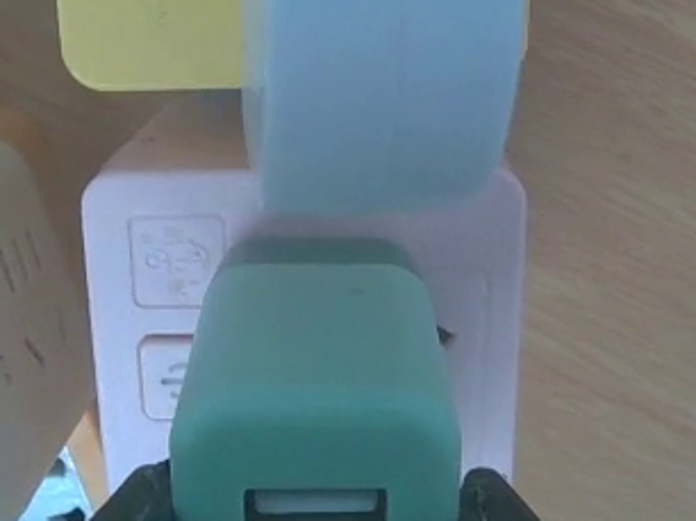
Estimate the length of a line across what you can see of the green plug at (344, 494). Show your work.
Actual size ≈ 2.5 cm
Edges: (174, 494), (456, 494)
Size in the image = 456 - 174 = 282 px
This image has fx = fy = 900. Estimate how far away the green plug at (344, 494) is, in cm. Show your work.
Distance from the camera = focal length × actual size / size in the image = 900 × 2.5 / 282 = 8.0 cm
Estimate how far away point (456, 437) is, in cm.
7.9
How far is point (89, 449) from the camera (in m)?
0.190
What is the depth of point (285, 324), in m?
0.091
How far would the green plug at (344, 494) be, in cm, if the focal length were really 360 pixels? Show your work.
Distance from the camera = focal length × actual size / size in the image = 360 × 2.5 / 282 = 3.2 cm
